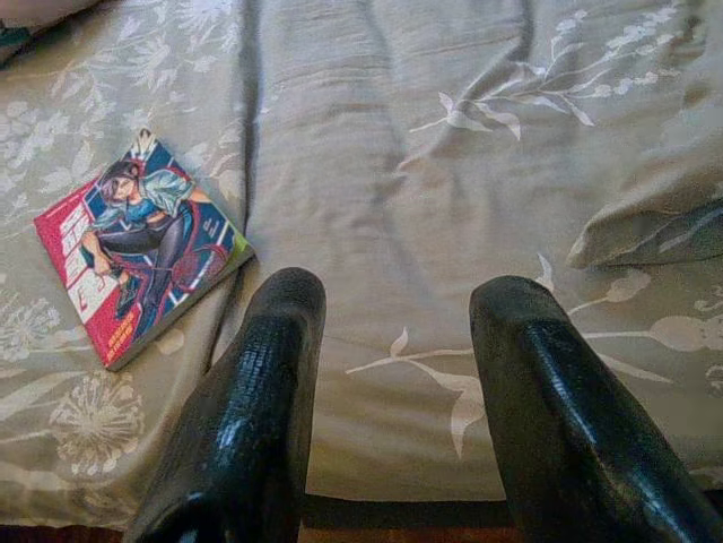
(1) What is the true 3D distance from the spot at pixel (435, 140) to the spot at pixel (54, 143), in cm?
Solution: 42.1 cm
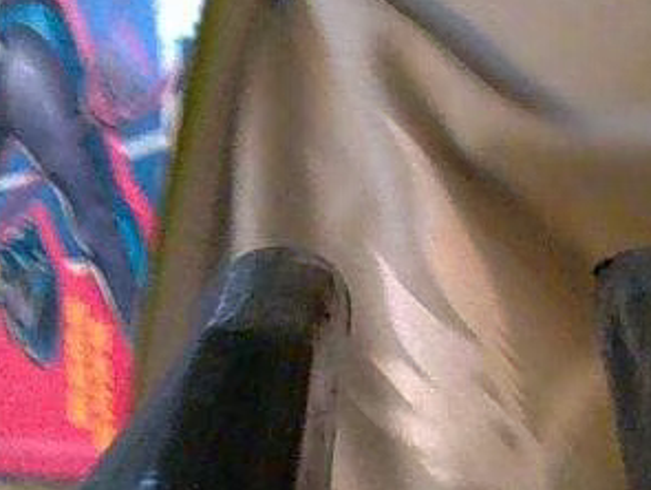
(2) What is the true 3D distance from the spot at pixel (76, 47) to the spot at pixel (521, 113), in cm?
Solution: 12.5 cm
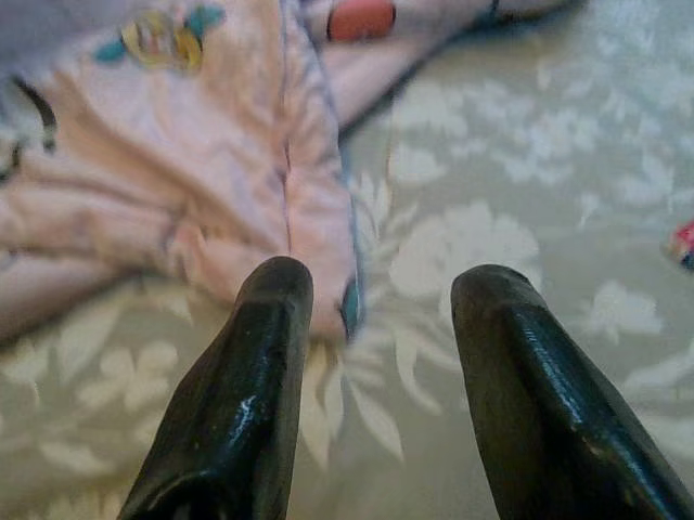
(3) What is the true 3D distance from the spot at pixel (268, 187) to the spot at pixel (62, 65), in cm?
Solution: 21.9 cm
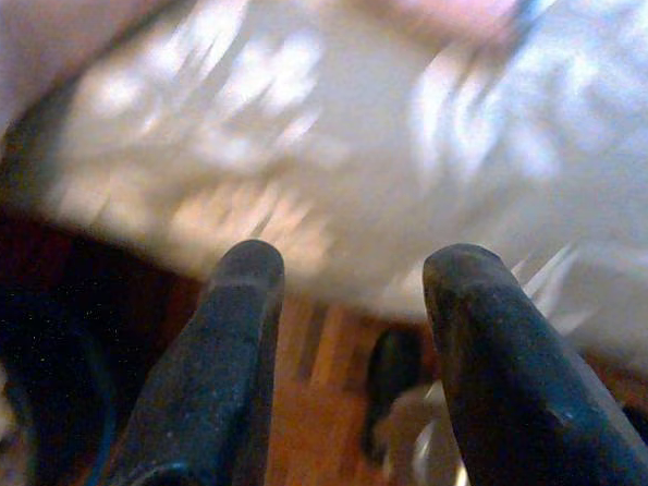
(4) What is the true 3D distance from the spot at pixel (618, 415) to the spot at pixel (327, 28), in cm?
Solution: 22.8 cm
